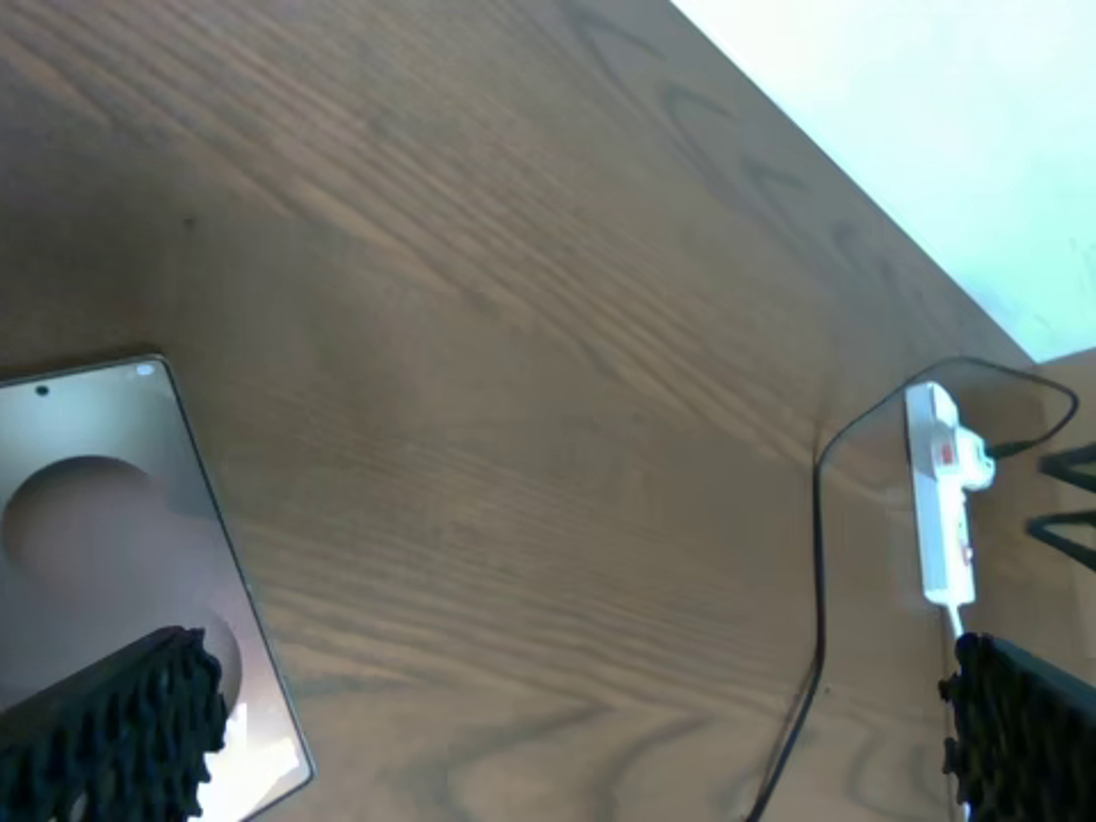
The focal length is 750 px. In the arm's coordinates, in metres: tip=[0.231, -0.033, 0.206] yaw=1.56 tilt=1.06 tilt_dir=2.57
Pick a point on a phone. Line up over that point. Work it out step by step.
Phone: pixel (74, 533)
Going straight down, the gripper lands at: (141, 685)
Gap right in the image ≈ -0.030 m
Gap up in the image ≈ 0.047 m
Image right, in the arm's axes = (cos(yaw), sin(yaw)) = (cos(1.56), sin(1.56)) = (0.011, 1.000)
Image up, in the arm's axes = (-sin(yaw), cos(yaw)) = (-1.000, 0.011)
Move = gap right * image right + gap up * image up = -0.030 * (0.011, 1.000) + 0.047 * (-1.000, 0.011) = (-0.047, -0.029) m
Goal = tip + move = (0.231, -0.033) + (-0.047, -0.029) = (0.184, -0.062) m
Length of the move = sqrt((-0.047)^2 + (-0.029)^2) = 0.055 m
Already lined up (within 0.02 m)? 0.055 >= 0.02, so no
